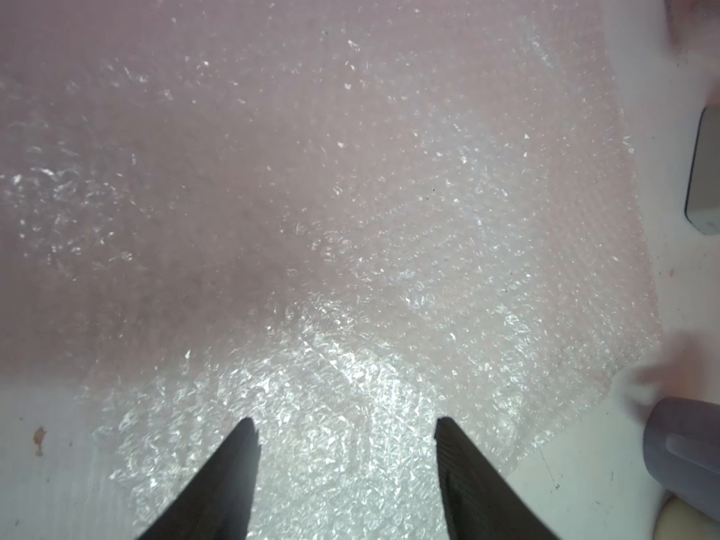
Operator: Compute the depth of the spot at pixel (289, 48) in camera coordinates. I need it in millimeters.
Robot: Depth: 150 mm.
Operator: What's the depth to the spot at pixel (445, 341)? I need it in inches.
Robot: Maybe 7.6 in.
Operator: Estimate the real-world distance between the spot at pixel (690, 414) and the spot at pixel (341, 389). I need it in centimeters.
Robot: Close to 30.5 cm.
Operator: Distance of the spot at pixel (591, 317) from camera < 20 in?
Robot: Yep
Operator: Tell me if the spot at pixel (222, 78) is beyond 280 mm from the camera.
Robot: Nope
